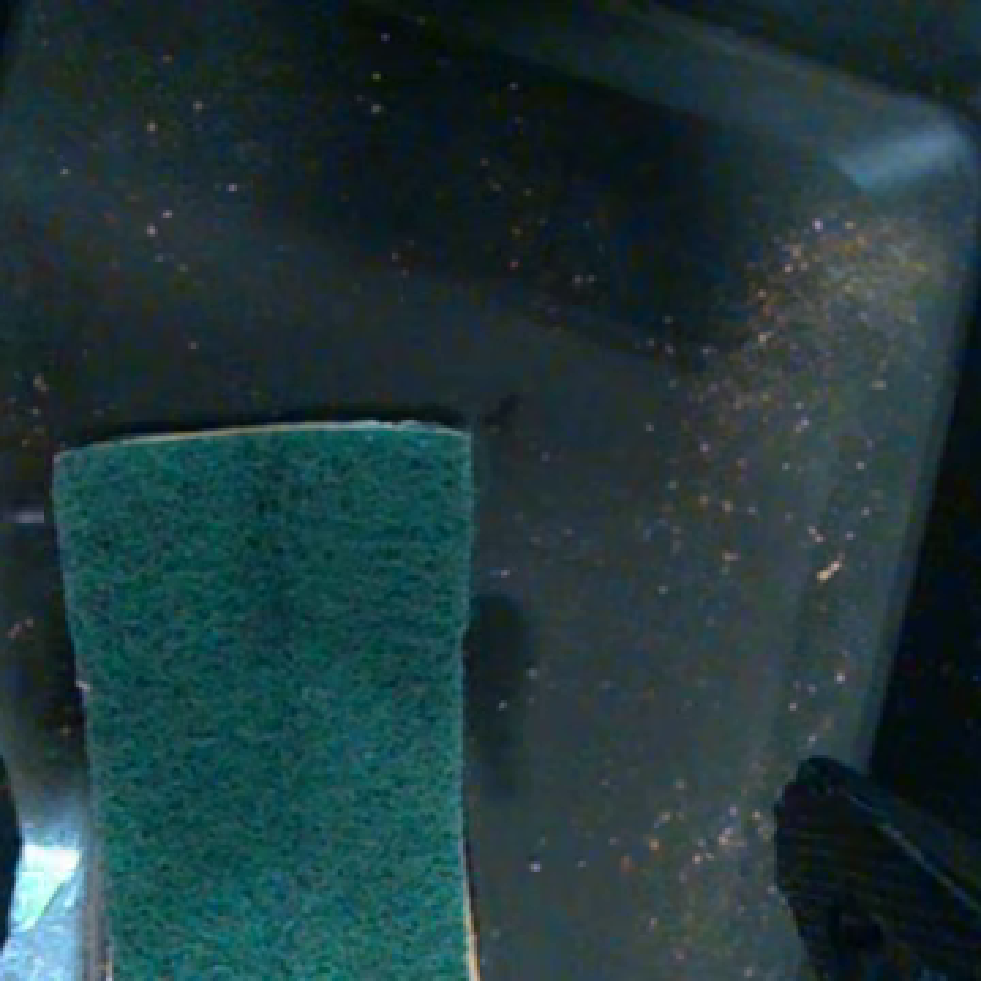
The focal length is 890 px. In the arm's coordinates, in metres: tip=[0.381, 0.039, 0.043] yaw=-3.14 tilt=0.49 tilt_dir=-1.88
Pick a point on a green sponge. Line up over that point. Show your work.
Green sponge: at (268, 679)
Going straight down, the gripper lands at: (353, 722)
Offset right in the picture: about -0.013 m
Offset up in the picture: about 0.006 m
Picture right, in the arm's axes = (cos(yaw), sin(yaw)) = (cos(-3.14), sin(-3.14)) = (-1.000, -0.002)
Picture up, in the arm's axes = (-sin(yaw), cos(yaw)) = (0.002, -1.000)
Move = offset right * picture right + offset up * picture up = -0.013 * (-1.000, -0.002) + 0.006 * (0.002, -1.000) = (0.013, -0.006) m
Goal = tip + move = (0.381, 0.039) + (0.013, -0.006) = (0.394, 0.033) m
Distance to move = sqrt(0.013^2 + (-0.006)^2) = 0.014 m
Lined up before moving (within 0.02 m)? 0.014 < 0.02, so yes
